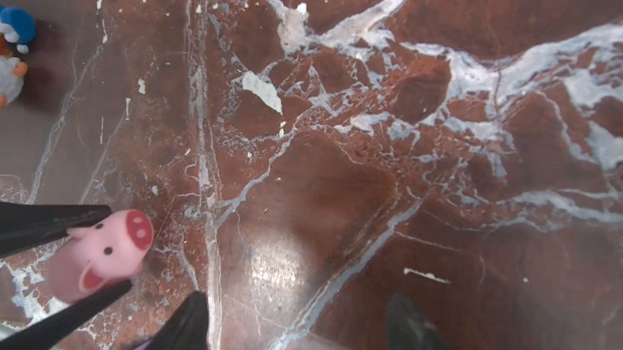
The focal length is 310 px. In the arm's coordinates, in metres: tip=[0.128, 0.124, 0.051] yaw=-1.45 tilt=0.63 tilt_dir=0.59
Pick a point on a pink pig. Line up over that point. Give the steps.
Pink pig: pixel (101, 257)
Spot straight below the gripper: (322, 260)
Error right in the image: about -0.085 m
Error up in the image: about 0.005 m
Image right, in the arm's axes = (cos(yaw), sin(yaw)) = (cos(-1.45), sin(-1.45)) = (0.121, -0.993)
Image up, in the arm's axes = (-sin(yaw), cos(yaw)) = (0.993, 0.121)
Move = error right * image right + error up * image up = -0.085 * (0.121, -0.993) + 0.005 * (0.993, 0.121) = (-0.005, 0.085) m
Target = tip + move = (0.128, 0.124) + (-0.005, 0.085) = (0.123, 0.209) m
Length of the move = sqrt((-0.005)^2 + 0.085^2) = 0.085 m
Lined up already (within 0.02 m)? 0.085 >= 0.02, so no
